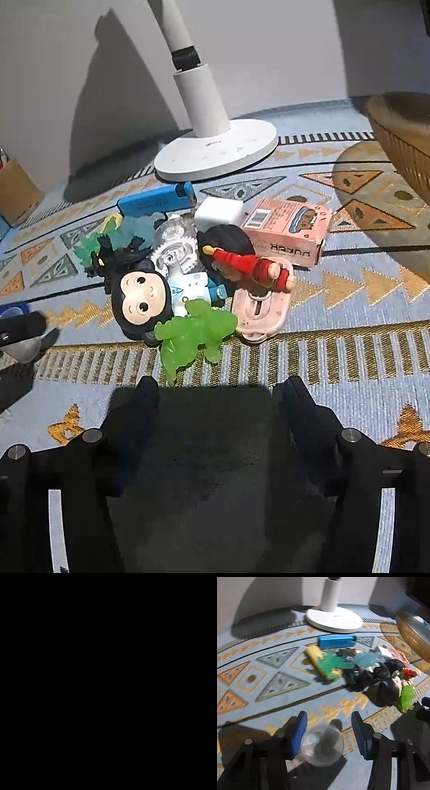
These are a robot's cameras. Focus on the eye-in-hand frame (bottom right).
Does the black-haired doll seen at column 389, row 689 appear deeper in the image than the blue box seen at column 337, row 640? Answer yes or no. No
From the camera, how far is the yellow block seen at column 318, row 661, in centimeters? 16.0 centimeters
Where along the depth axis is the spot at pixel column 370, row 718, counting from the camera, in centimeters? 14.4 centimeters
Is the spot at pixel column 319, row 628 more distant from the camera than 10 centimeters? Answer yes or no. Yes
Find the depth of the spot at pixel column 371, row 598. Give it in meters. 0.329 meters
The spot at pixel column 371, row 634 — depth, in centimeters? 26.5 centimeters
